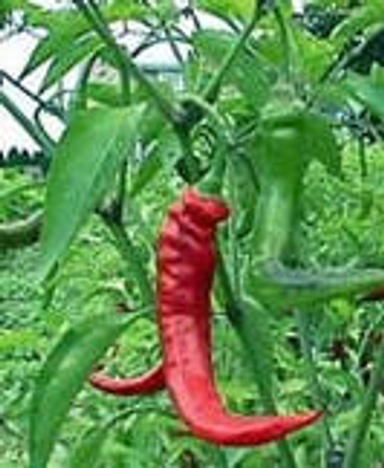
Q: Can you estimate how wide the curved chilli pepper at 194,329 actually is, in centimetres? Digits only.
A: 2.2
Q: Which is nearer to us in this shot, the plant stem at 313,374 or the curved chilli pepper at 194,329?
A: curved chilli pepper
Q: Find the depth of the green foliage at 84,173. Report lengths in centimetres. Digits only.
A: 117.0
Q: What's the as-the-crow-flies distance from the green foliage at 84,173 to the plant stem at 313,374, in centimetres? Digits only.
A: 33.2
